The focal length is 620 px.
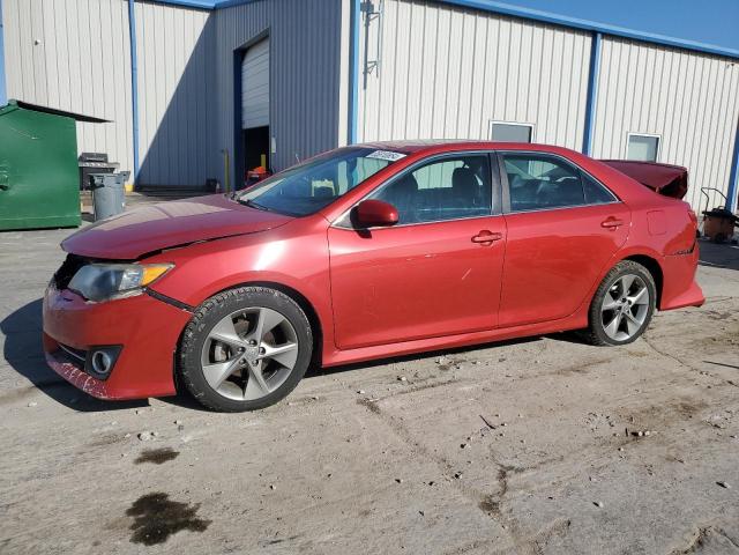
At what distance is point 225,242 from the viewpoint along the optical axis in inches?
134

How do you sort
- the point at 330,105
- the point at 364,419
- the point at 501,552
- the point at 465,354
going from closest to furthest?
the point at 501,552 → the point at 364,419 → the point at 465,354 → the point at 330,105

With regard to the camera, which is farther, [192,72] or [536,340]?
[192,72]

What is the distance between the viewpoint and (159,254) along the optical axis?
3.29 meters

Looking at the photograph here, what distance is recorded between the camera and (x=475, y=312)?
413 cm

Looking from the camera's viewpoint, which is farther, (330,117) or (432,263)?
(330,117)

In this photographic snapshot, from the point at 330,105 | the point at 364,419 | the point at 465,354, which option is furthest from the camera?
the point at 330,105

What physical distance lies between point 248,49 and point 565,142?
881cm

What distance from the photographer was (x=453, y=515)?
262cm

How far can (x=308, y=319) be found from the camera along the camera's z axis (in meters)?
3.68

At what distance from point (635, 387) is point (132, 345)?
312cm

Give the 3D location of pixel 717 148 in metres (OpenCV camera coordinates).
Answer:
(8.79, -3.25, 15.76)

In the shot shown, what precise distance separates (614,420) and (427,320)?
1.24 m

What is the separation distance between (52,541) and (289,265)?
5.64 feet

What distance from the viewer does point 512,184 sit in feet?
14.2

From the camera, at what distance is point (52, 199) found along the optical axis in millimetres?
10023

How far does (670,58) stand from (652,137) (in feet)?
5.82

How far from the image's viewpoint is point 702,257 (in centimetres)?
984

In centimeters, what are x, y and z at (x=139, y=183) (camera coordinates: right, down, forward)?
(-704, -288, 1908)

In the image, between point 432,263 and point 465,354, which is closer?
point 432,263

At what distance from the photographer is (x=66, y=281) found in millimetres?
3594

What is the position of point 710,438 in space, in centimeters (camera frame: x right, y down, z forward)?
(186, 88, 340)

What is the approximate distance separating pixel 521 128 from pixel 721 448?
10463 millimetres
